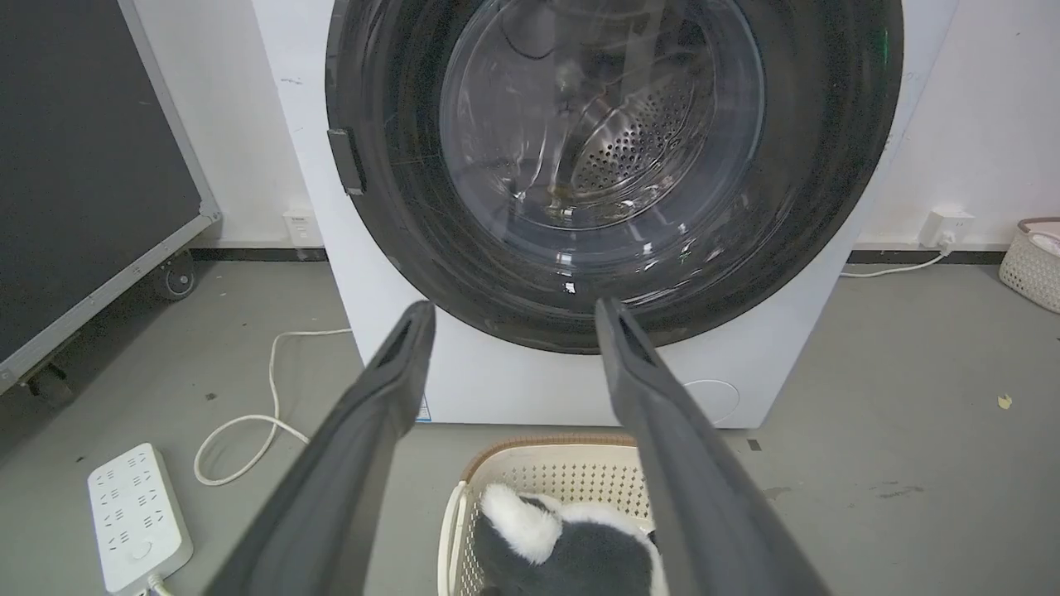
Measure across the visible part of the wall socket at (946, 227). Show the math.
Physical size ≈ 10.2 cm
Endpoints: (936, 248), (955, 209)
Apparent size = √((955 − 936)² + (248 − 209)²) = 43 px
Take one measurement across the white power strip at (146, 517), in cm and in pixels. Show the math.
Physical size ≈ 11.2 cm
Endpoints: (96, 535), (178, 506)
Apparent size = √((178 − 96)² + (535 − 506)²) = 87 px
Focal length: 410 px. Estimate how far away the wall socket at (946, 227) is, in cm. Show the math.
Distance from the camera = focal length × physical size ÷ apparent size = 410 × 10.2 ÷ 43 = 97.3 cm
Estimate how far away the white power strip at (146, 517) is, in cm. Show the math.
Distance from the camera = focal length × physical size ÷ apparent size = 410 × 11.2 ÷ 87 = 52.8 cm
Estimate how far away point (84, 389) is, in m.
0.781
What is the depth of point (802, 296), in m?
0.482
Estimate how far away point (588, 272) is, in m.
0.473
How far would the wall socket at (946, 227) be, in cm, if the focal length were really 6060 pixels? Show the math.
Distance from the camera = focal length × physical size ÷ apparent size = 6060 × 10.2 ÷ 43 = 1437.5 cm
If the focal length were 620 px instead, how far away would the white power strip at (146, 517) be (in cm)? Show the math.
Distance from the camera = focal length × physical size ÷ apparent size = 620 × 11.2 ÷ 87 = 79.8 cm
